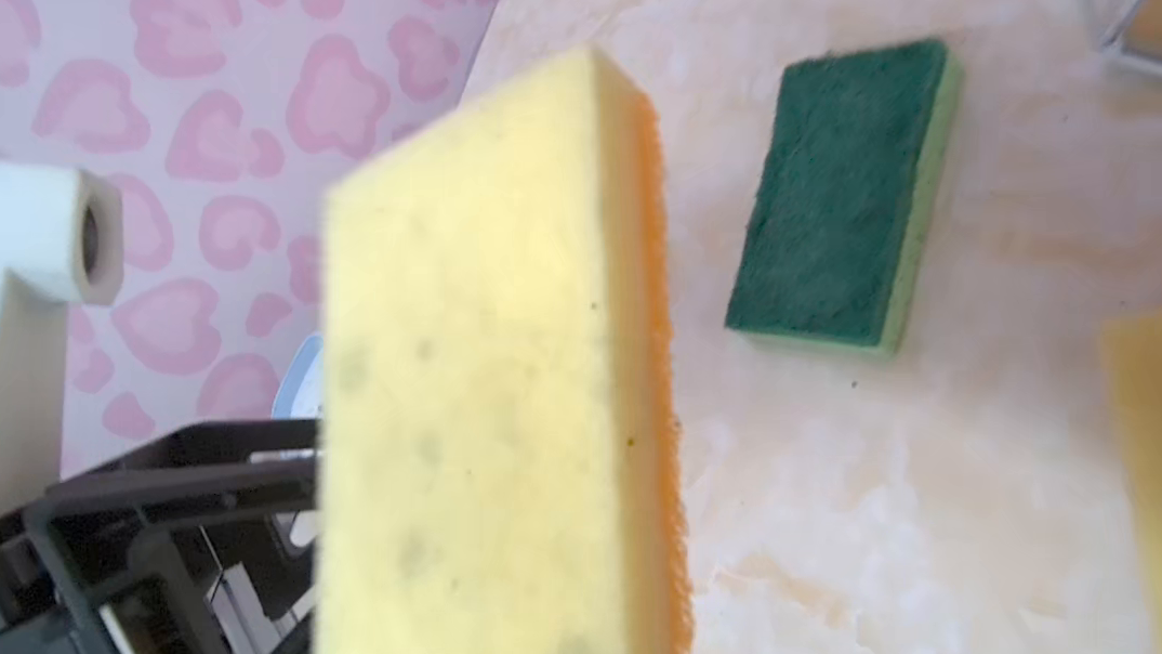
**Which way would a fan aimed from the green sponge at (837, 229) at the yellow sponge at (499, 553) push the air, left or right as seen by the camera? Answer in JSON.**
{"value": "left"}

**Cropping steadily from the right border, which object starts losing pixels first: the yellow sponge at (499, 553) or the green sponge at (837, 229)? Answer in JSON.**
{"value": "the green sponge"}

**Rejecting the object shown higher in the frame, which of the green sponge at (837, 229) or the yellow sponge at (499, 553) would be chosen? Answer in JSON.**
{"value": "the yellow sponge"}

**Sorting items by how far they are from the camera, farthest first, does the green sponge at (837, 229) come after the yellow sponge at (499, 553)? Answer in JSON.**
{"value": "no"}

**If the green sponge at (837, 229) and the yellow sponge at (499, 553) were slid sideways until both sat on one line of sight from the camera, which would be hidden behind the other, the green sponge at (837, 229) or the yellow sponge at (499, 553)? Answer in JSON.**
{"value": "the green sponge"}

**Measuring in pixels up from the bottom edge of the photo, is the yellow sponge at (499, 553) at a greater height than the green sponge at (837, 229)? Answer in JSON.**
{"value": "no"}

